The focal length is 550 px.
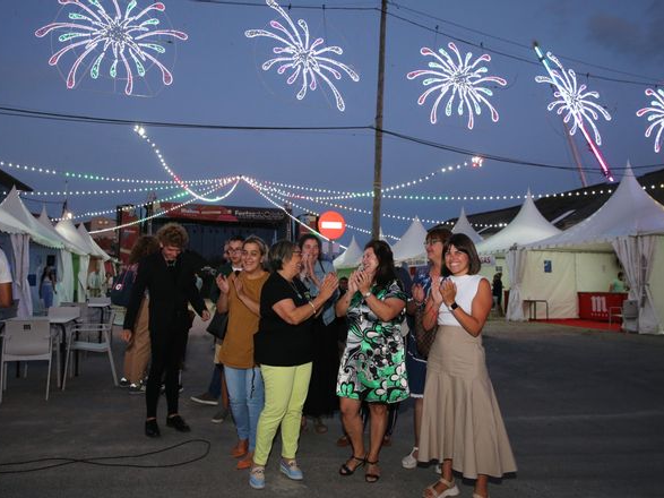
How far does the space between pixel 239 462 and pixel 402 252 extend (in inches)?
792

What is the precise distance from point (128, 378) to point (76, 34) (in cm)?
601

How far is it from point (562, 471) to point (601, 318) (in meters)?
15.7

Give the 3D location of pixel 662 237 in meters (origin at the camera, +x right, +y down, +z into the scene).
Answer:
(8.29, -0.30, 13.92)

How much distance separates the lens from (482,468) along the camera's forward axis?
3.11 metres

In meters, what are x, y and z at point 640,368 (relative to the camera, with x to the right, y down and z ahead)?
(4.74, 1.83, 8.49)

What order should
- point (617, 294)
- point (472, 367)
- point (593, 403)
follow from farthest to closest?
point (617, 294) > point (593, 403) > point (472, 367)

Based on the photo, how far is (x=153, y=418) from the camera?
4495 millimetres

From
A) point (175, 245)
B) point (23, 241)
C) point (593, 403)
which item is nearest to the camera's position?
point (175, 245)

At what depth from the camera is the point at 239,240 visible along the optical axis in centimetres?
523

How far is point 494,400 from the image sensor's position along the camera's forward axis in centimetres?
328

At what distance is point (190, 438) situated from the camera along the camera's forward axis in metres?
4.47

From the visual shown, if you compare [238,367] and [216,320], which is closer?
[238,367]

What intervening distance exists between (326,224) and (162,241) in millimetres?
7654

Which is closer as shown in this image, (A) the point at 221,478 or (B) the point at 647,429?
(A) the point at 221,478

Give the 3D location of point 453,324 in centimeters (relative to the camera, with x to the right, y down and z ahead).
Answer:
(72, 45, 329)

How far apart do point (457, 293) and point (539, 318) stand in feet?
54.3

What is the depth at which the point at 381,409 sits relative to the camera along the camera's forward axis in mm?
3603

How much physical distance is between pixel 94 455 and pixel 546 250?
55.4 ft

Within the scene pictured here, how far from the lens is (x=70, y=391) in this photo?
6281 millimetres

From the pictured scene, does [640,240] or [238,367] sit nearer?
[238,367]

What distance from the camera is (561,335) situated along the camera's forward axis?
13.4 m

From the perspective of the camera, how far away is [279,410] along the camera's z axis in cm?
343
